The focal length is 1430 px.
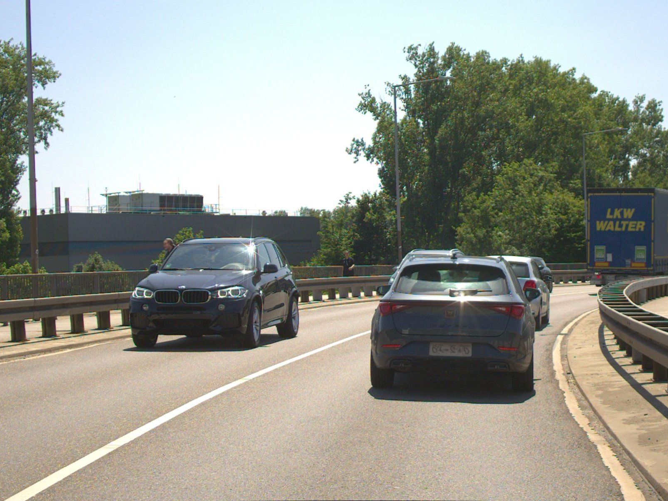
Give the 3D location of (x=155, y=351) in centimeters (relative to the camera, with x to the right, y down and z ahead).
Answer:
(-271, 153, 2178)

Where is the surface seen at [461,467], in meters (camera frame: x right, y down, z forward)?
(0.90, 1.52, 10.08)

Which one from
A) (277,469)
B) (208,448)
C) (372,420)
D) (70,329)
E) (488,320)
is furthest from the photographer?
(70,329)

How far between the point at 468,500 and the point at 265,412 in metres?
4.75

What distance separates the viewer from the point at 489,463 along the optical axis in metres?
10.2

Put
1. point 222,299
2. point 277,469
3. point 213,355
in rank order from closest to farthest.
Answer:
point 277,469 → point 213,355 → point 222,299

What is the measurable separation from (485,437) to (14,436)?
3.79 metres

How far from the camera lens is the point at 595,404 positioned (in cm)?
1415

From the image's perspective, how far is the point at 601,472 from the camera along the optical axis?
381 inches

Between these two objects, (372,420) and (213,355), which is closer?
(372,420)

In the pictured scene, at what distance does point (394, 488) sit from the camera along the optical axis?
9.02m

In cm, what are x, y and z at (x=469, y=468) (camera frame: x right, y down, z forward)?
(96, 153, 1009)

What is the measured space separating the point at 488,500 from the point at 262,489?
1403mm

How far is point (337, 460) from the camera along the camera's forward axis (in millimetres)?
10097

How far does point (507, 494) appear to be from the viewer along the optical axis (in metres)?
9.00

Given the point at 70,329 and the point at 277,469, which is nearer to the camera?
the point at 277,469

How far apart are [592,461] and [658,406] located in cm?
308

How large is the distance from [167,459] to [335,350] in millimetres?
12063

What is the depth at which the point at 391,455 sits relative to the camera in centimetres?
1074

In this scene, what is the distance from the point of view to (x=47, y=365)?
18.9 metres

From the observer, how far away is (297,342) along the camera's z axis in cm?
2437

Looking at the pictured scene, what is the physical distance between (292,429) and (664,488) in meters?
4.20
